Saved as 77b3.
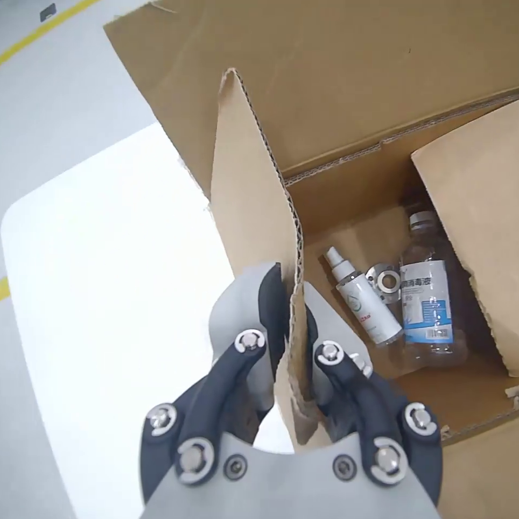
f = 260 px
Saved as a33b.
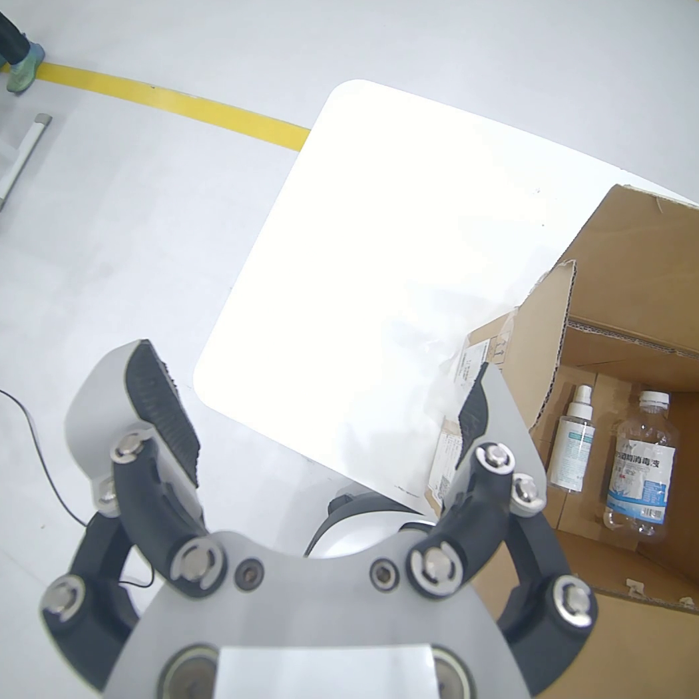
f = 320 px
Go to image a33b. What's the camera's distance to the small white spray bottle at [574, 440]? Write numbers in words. Thirty-nine centimetres.
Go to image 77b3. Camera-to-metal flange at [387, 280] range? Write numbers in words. Thirty-four centimetres.
